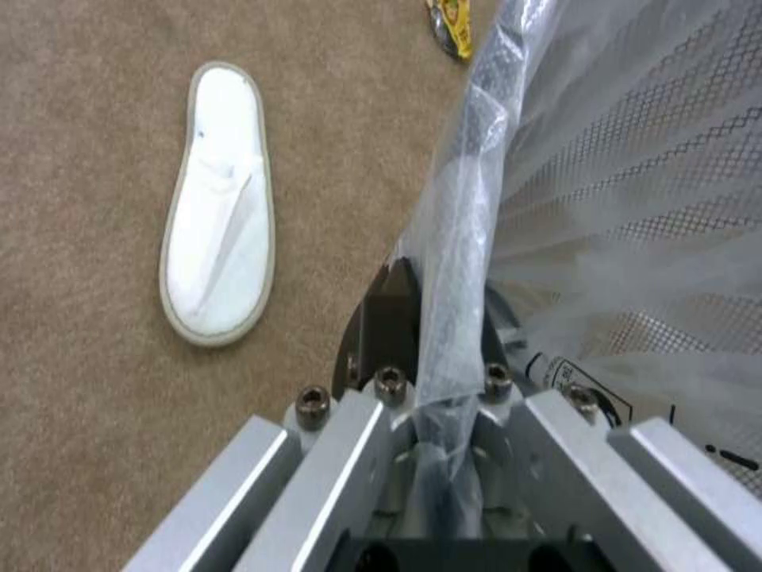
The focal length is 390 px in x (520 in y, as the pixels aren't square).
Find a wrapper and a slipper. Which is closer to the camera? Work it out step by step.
Wrapper: at (448, 30), depth ≈ 61.1 cm
Slipper: at (217, 208), depth ≈ 40.8 cm
Depths: 40.8 < 61.1
Closer: slipper
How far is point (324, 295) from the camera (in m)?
0.437
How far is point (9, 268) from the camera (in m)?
0.348
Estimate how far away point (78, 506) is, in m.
0.315
